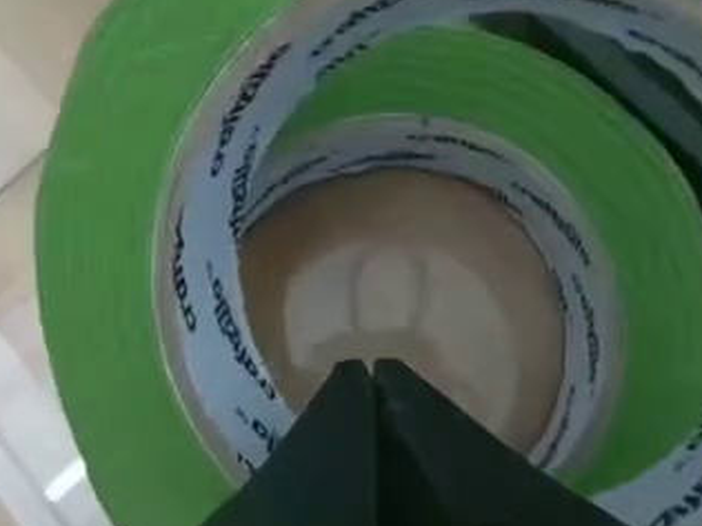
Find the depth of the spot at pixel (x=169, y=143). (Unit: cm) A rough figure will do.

Relative to the camera, the spot at pixel (x=169, y=143) sits at a depth of 9 cm.

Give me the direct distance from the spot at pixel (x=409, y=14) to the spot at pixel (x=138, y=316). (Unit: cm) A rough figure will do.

Taking depth into account, the spot at pixel (x=409, y=14) and the spot at pixel (x=138, y=316) are 5 cm apart.

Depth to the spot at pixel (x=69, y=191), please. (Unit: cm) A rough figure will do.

From the lens, the spot at pixel (x=69, y=191) is about 10 cm away.

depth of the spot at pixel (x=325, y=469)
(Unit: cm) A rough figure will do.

In this image, the depth of the spot at pixel (x=325, y=469) is roughly 7 cm.

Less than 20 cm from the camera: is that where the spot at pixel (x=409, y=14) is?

yes

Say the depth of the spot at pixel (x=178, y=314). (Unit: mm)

The spot at pixel (x=178, y=314) is at a depth of 97 mm.

